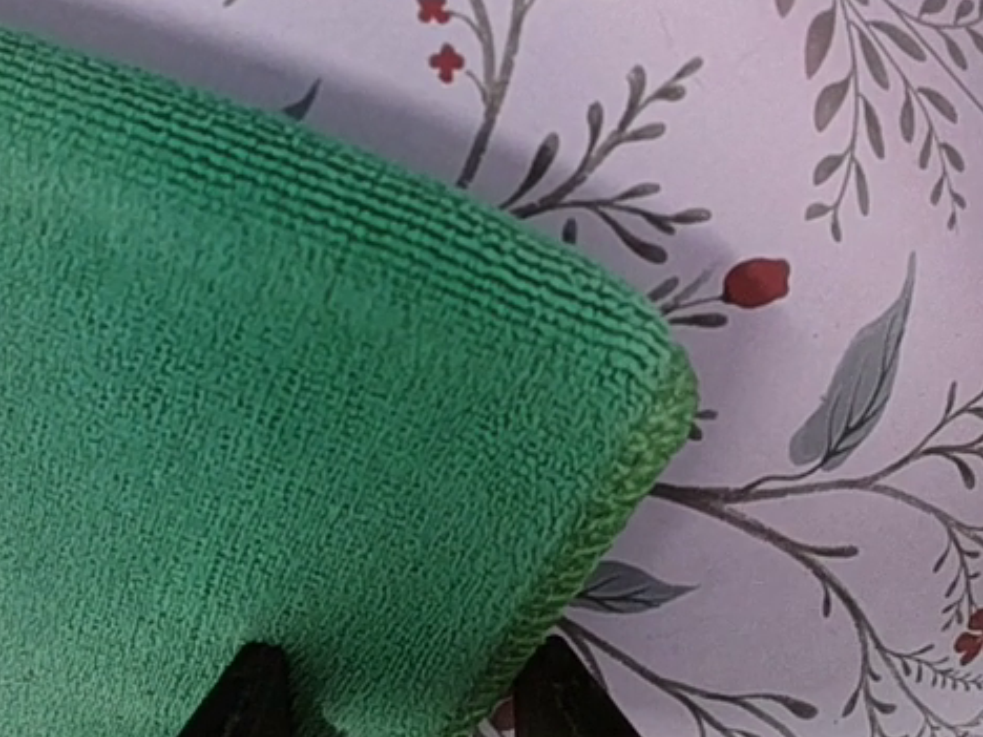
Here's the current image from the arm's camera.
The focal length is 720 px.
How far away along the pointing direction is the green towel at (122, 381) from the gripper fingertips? about 0.7 cm
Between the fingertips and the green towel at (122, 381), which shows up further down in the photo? the fingertips
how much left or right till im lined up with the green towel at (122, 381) 3.4 cm to the left
